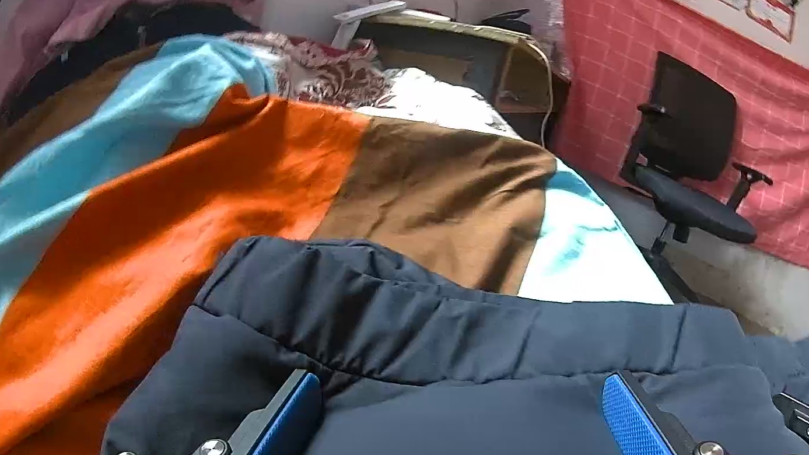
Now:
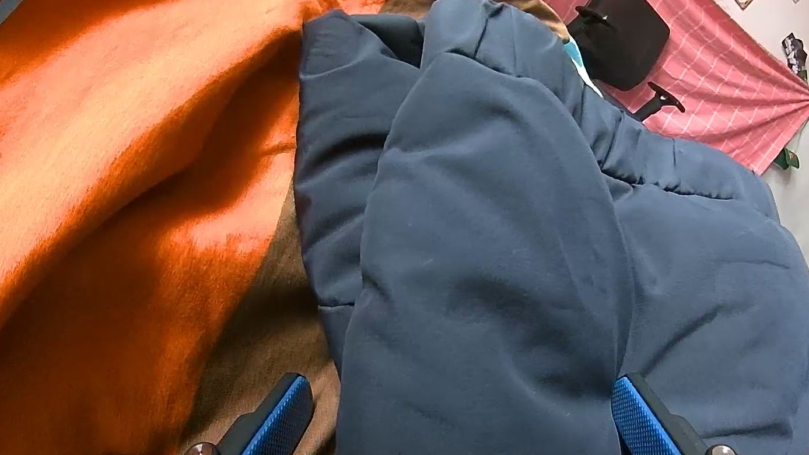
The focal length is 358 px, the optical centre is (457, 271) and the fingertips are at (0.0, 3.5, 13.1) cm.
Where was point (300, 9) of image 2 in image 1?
[214, 248]
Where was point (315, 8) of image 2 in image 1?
[237, 237]
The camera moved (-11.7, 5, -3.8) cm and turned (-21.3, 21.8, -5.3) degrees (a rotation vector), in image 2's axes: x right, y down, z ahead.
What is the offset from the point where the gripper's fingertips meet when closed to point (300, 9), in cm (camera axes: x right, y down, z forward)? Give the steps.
In image 1: (214, 248)
Lens distortion: too large to triangulate
Depth ~ 11.9 cm
Right of the camera ~ -7.2 cm
Down from the camera ~ -12.0 cm
Offset = (right, down, depth) - fingertips = (-7.2, -12.0, 11.9) - (0.0, 3.5, 13.1) = (-7.2, -15.5, -1.2) cm
Between the fingers? no
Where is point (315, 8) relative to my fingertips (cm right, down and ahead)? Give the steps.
In image 1: (237, 237)
Lens distortion: too large to triangulate
Depth ~ 12.9 cm
Right of the camera ~ -6.9 cm
Down from the camera ~ -12.9 cm
Offset = (right, down, depth) - fingertips = (-6.9, -12.9, 12.9) - (0.0, 3.5, 13.1) = (-6.9, -16.4, -0.2) cm
Between the fingers? no
